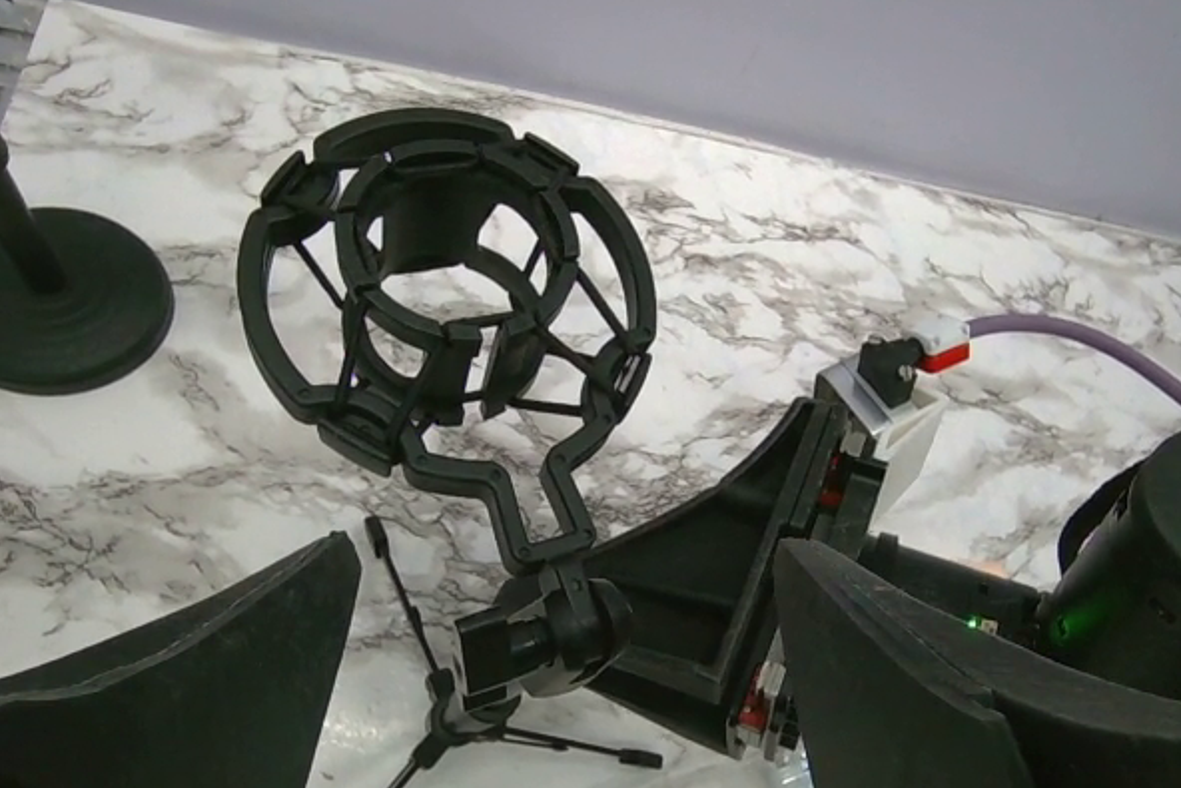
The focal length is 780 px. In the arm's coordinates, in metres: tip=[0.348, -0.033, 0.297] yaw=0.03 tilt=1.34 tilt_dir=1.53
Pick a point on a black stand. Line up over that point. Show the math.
Black stand: pixel (64, 294)
Spot straight below the gripper: (432, 734)
Error right in the image: about -0.210 m
Error up in the image: about 0.209 m
Image right, in the arm's axes = (cos(yaw), sin(yaw)) = (cos(0.03), sin(0.03)) = (1.000, 0.030)
Image up, in the arm's axes = (-sin(yaw), cos(yaw)) = (-0.030, 1.000)
Move = error right * image right + error up * image up = -0.210 * (1.000, 0.030) + 0.209 * (-0.030, 1.000) = (-0.216, 0.203) m
Goal = tip + move = (0.348, -0.033) + (-0.216, 0.203) = (0.132, 0.170) m
Length of the move = sqrt((-0.216)^2 + 0.203^2) = 0.296 m
Already lined up (within 0.02 m)? 0.296 >= 0.02, so no
